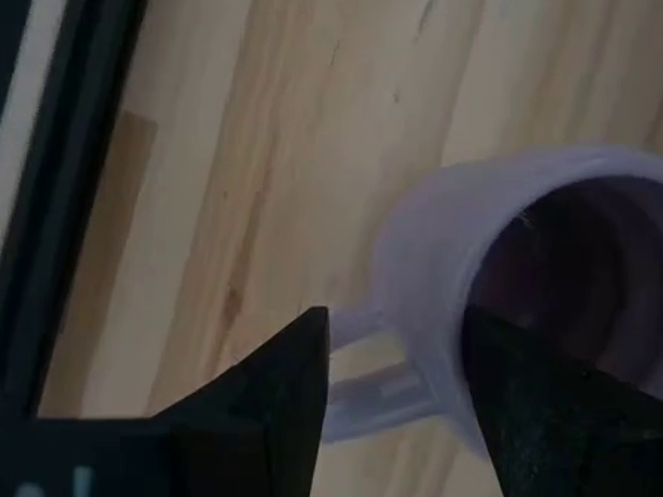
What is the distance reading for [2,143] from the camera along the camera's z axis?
18.0 cm

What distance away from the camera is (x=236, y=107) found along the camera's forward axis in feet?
0.639

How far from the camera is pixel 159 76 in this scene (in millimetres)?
193

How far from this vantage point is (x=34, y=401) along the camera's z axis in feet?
0.645

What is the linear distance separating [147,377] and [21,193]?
8.5cm

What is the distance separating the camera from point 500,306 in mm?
187

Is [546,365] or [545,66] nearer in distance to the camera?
[546,365]

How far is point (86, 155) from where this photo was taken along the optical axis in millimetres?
182

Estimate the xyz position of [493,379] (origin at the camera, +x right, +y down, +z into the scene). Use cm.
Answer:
(3.0, 2.4, 8.7)

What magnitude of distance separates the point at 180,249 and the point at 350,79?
0.098 meters

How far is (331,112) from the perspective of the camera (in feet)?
0.645

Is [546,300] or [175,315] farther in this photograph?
[175,315]

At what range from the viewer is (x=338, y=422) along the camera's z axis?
117 millimetres

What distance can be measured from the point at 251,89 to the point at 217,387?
151 mm

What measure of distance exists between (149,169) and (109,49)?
0.148ft

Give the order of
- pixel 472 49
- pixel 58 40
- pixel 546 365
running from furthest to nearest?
pixel 472 49 > pixel 58 40 > pixel 546 365

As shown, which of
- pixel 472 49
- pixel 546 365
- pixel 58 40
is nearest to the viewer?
pixel 546 365

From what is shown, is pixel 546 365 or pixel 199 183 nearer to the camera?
pixel 546 365

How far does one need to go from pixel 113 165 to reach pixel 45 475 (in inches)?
7.06

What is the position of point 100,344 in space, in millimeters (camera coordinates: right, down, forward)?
(-94, 39, 200)

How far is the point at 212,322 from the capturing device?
0.202 m

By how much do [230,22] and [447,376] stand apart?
0.160 m

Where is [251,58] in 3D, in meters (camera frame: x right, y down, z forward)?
(-0.032, -0.076, 0.194)
